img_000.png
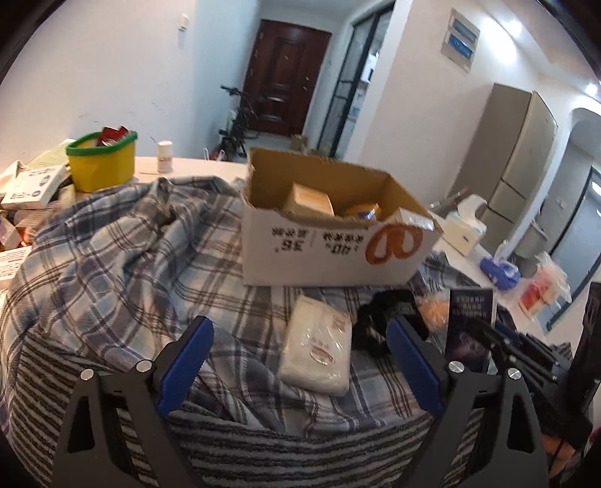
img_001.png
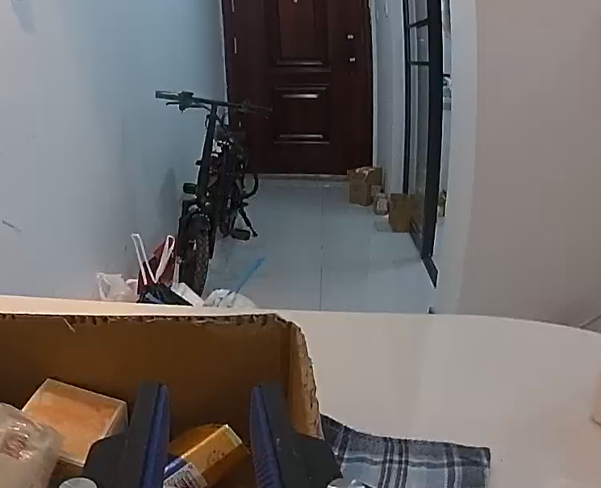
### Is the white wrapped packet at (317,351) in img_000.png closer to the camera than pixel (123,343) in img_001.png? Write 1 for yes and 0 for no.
1

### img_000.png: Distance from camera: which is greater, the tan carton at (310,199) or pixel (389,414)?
tan carton at (310,199)

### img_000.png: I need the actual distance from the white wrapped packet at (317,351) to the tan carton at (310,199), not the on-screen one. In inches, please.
7.1

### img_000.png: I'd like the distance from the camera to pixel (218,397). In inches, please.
4.8

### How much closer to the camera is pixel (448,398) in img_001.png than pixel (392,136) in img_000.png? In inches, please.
41.1

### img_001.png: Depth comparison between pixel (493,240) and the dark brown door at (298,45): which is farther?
dark brown door at (298,45)

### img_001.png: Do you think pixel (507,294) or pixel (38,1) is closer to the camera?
pixel (38,1)

